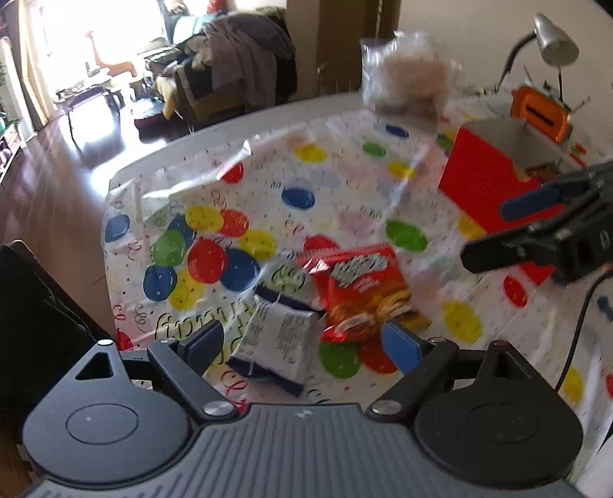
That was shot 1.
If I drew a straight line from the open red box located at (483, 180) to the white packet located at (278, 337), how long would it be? 30.8 cm
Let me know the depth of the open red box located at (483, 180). 30.5 cm
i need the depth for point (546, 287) 27.5 cm
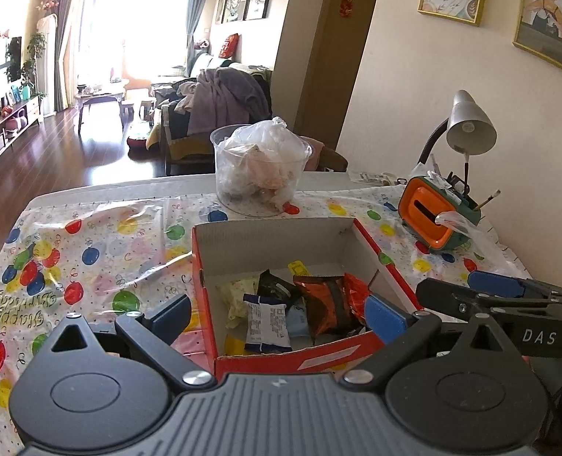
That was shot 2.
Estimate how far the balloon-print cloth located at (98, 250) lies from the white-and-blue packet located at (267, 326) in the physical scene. 34.8 cm
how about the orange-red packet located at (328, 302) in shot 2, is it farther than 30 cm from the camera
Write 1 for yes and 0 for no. 1
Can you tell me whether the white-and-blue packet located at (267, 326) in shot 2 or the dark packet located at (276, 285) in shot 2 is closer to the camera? the white-and-blue packet
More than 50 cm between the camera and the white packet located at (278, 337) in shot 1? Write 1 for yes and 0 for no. 0
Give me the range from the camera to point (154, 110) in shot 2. 234.5 cm
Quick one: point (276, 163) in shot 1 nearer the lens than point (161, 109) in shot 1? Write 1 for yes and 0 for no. 1
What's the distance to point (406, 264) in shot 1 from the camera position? 29.5 cm
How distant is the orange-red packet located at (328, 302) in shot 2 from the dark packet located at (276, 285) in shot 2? 9.3 cm
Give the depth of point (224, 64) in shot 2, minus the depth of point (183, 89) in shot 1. 111.4 cm
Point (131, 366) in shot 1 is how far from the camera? 8.1 cm
